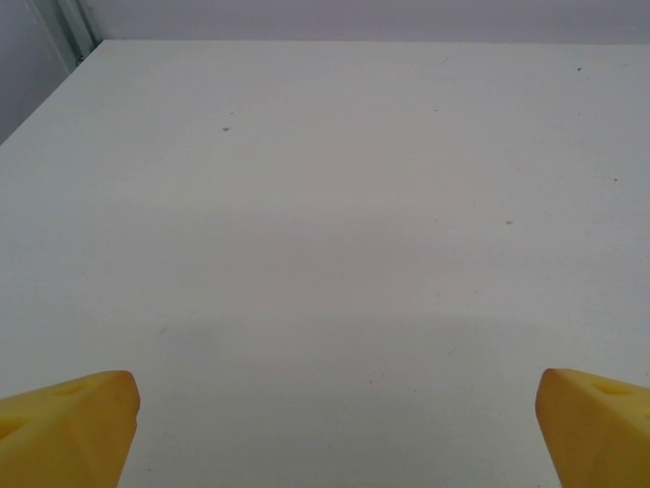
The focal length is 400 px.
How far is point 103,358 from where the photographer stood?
0.17m

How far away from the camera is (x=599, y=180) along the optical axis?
0.24 metres

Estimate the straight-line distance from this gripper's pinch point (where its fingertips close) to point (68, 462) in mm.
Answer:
53

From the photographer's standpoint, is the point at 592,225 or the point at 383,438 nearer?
the point at 383,438

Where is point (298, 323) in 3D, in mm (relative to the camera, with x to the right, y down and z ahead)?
(-11, 36, 179)

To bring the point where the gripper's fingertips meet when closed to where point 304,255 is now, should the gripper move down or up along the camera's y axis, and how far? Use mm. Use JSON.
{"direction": "up", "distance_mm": 29}

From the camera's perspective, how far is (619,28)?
0.39 m

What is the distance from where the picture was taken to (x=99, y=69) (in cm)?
34.6

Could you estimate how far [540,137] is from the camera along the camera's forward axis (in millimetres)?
275

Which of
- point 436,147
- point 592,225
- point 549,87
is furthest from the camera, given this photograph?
point 549,87

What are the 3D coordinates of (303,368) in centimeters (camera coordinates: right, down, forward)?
(-0.8, 5.2, 16.6)

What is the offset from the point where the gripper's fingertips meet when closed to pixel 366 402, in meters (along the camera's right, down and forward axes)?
(0.016, 0.028, 0.063)

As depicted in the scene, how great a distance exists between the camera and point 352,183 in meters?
0.24

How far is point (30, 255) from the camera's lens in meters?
0.21

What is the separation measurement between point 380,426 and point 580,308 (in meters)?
0.11

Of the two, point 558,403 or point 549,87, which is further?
point 549,87

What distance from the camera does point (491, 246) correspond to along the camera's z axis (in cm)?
20.9

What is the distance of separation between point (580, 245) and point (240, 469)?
0.645 ft

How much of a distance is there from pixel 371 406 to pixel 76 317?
13.8 cm

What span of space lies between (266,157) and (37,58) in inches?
10.60

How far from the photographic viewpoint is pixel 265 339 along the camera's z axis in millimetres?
174

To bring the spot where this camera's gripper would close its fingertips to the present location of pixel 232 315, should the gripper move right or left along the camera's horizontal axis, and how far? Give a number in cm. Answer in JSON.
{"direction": "left", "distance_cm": 4.3}

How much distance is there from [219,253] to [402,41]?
29.9cm

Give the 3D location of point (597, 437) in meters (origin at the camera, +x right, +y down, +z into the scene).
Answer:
(0.051, 0.036, 0.073)

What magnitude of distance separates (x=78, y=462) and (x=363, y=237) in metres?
0.16

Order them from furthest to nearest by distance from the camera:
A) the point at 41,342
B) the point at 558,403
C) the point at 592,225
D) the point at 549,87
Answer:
the point at 549,87 > the point at 592,225 > the point at 41,342 > the point at 558,403

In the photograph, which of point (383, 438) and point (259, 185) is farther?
point (259, 185)
